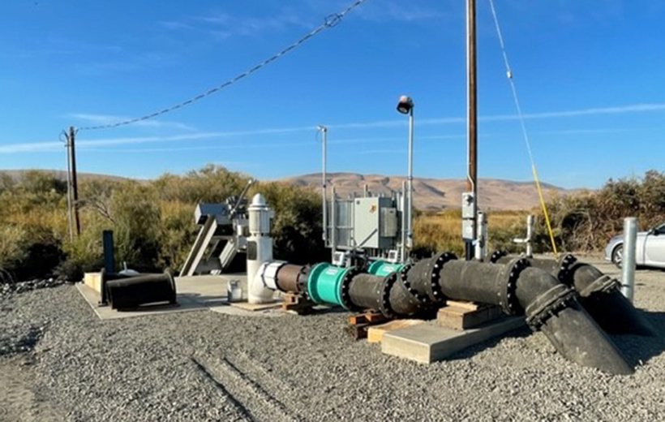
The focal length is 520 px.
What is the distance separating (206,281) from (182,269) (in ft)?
5.57

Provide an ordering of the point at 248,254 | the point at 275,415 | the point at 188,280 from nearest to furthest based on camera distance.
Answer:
the point at 275,415, the point at 248,254, the point at 188,280

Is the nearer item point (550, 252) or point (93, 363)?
point (93, 363)

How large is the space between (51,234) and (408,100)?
10299mm

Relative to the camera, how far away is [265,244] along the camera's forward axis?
27.5ft

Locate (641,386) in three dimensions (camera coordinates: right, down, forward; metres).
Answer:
(2.46, 1.40, 4.11)

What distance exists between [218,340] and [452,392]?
300 centimetres

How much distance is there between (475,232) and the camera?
8.24 meters

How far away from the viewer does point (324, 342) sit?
5.87 meters

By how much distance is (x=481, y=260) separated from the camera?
22.8ft

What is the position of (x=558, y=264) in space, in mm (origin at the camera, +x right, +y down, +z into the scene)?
(2679, 630, 6117)

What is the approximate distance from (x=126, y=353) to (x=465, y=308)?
3642mm

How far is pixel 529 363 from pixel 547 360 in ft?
0.59

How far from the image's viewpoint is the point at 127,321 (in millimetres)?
7133

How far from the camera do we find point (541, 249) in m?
19.8

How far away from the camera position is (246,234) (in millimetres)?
10500

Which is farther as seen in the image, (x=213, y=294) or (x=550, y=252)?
(x=550, y=252)

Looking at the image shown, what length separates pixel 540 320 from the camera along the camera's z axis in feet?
15.5

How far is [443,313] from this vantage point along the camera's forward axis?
5.46 meters

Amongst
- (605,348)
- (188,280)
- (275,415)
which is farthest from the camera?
(188,280)

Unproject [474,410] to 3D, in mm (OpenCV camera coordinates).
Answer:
(1026, 1436, 3719)

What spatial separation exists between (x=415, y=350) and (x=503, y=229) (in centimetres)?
1663

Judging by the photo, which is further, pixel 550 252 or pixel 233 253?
pixel 550 252
